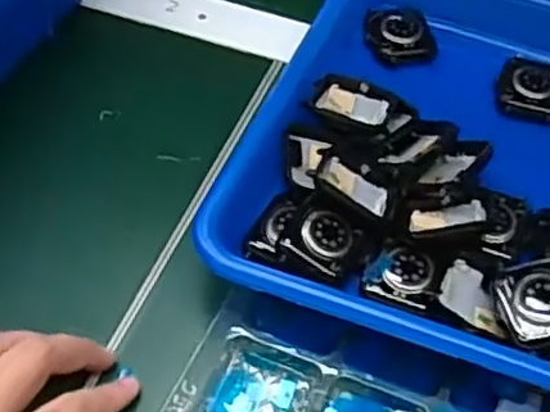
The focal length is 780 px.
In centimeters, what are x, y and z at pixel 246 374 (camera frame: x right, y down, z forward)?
(-1.3, 7.5, 34.4)

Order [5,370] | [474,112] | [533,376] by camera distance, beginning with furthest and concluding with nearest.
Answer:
1. [474,112]
2. [533,376]
3. [5,370]

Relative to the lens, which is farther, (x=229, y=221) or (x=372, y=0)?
(x=372, y=0)

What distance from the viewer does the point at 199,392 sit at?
13.09 inches

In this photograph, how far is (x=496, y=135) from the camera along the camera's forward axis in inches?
16.46

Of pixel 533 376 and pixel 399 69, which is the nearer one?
pixel 533 376

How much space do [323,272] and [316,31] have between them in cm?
15.1

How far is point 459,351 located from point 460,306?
0.074ft

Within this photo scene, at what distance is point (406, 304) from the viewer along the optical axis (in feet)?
1.122

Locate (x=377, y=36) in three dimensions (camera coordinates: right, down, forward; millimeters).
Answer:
(59, -97, 451)

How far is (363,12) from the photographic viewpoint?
462mm

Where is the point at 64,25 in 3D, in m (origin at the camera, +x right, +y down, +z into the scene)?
(-0.127, -0.110, 0.489)

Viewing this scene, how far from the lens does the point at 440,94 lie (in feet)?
1.429

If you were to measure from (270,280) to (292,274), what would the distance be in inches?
0.45

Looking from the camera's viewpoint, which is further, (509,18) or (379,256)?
(509,18)

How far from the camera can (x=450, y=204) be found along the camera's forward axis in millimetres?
374

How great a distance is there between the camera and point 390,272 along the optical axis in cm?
34.9

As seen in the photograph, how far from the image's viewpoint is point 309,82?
40.9 centimetres

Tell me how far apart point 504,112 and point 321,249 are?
0.149 m

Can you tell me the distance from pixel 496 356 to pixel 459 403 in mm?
27

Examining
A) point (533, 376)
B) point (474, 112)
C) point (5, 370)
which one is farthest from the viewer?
point (474, 112)

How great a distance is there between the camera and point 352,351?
0.343 m

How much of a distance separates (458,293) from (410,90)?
137 millimetres
